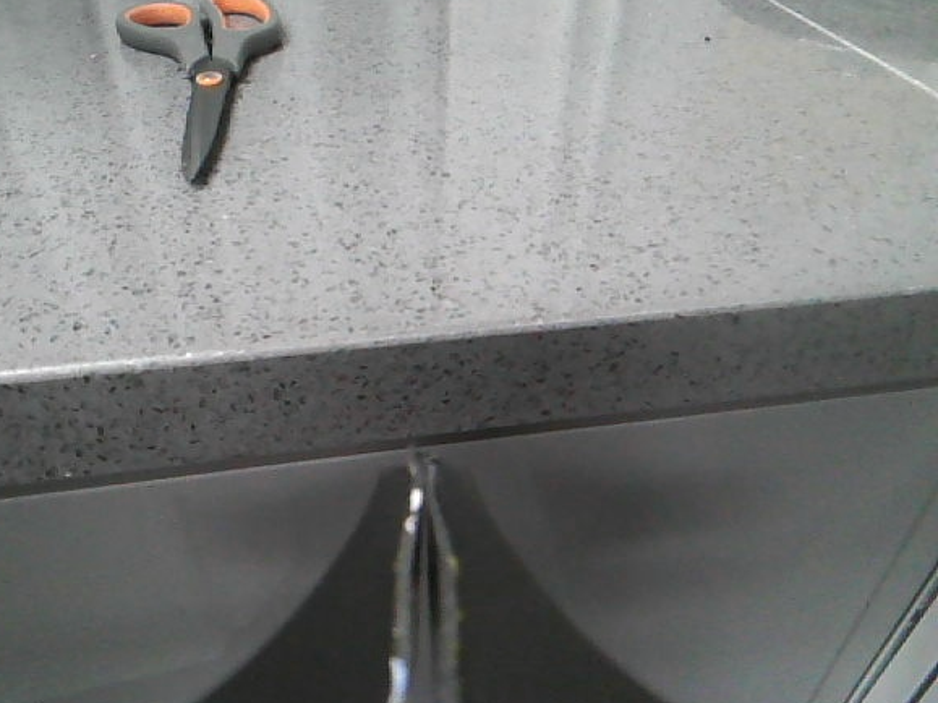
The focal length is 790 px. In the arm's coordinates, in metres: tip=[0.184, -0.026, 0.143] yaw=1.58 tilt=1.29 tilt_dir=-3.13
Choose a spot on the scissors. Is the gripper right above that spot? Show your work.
Scissors: pixel (200, 59)
Where the gripper would land: (439, 673)
Error right in the picture ≈ -0.096 m
Error up in the picture ≈ 0.279 m
Picture right, in the arm's axes = (cos(yaw), sin(yaw)) = (cos(1.58), sin(1.58)) = (-0.009, 1.000)
Picture up, in the arm's axes = (-sin(yaw), cos(yaw)) = (-1.000, -0.009)
Move = error right * picture right + error up * picture up = -0.096 * (-0.009, 1.000) + 0.279 * (-1.000, -0.009) = (-0.278, -0.099) m
Goal = tip + move = (0.184, -0.026) + (-0.278, -0.099) = (-0.094, -0.125) m
Length of the move = sqrt((-0.278)^2 + (-0.099)^2) = 0.295 m
Lined up (within 0.02 m)? 0.295 >= 0.02, so no
